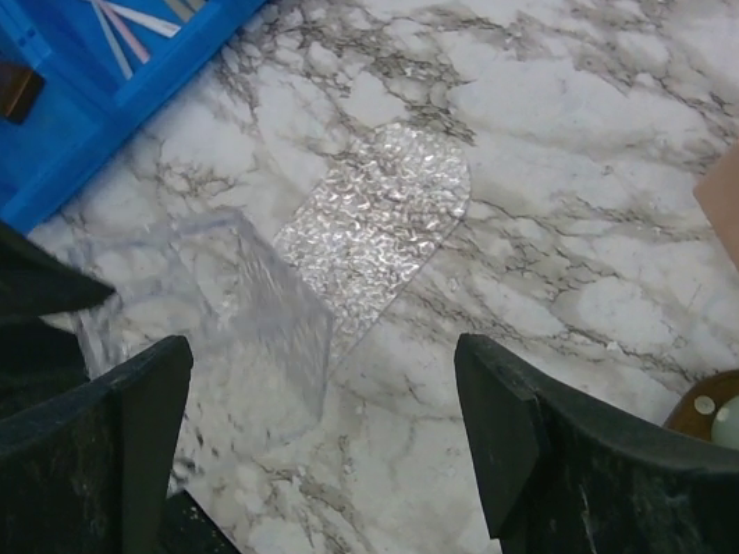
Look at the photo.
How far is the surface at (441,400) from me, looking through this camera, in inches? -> 16.5 inches
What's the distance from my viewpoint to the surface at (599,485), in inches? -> 2.8 inches
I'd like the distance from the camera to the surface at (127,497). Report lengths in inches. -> 4.0 inches
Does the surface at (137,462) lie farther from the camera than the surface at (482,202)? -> nope
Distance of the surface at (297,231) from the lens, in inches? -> 18.6 inches
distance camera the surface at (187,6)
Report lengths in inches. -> 21.2 inches
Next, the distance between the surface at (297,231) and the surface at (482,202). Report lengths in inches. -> 6.2 inches
